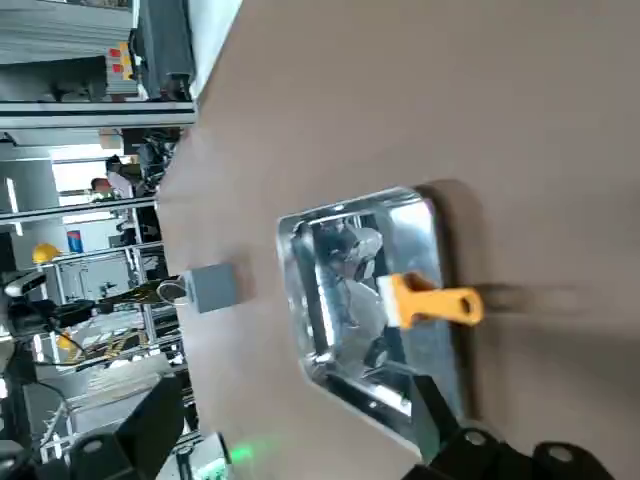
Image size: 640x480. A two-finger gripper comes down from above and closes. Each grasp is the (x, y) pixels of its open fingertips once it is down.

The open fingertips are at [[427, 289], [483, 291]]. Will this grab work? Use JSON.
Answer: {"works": false, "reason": "blocked"}

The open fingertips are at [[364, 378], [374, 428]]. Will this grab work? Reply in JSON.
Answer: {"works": true}

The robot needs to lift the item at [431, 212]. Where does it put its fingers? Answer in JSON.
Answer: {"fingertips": [[328, 193], [333, 228]]}

